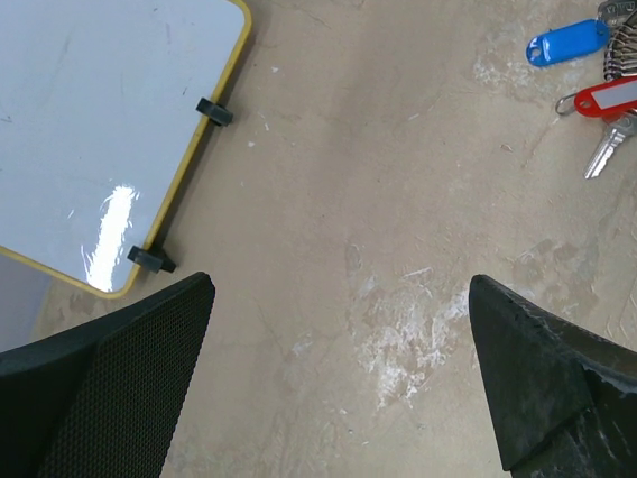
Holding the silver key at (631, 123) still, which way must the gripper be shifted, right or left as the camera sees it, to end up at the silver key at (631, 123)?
Right

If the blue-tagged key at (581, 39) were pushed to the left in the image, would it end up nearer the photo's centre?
Yes

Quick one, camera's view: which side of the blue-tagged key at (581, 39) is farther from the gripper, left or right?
Right

